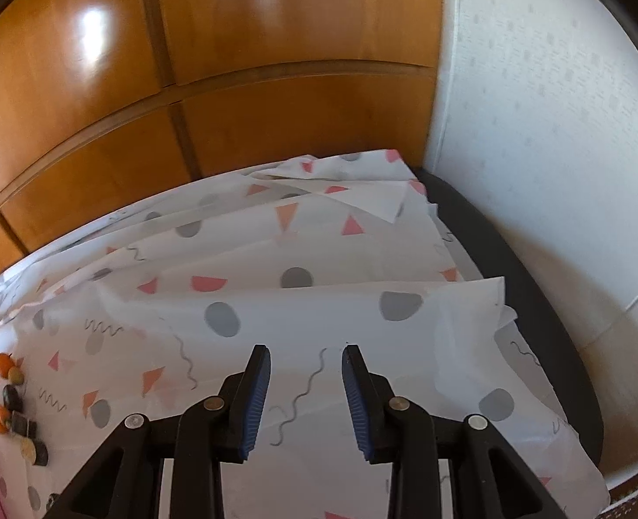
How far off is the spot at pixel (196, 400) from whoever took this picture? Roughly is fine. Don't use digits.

One hundred seventy-six millimetres.

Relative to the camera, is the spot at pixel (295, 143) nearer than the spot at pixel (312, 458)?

Nope.

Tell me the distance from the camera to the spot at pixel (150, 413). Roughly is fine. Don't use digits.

One hundred sixty-five millimetres.

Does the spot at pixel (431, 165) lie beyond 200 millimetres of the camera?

Yep.

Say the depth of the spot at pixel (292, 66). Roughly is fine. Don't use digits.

Two hundred seventy-six millimetres.

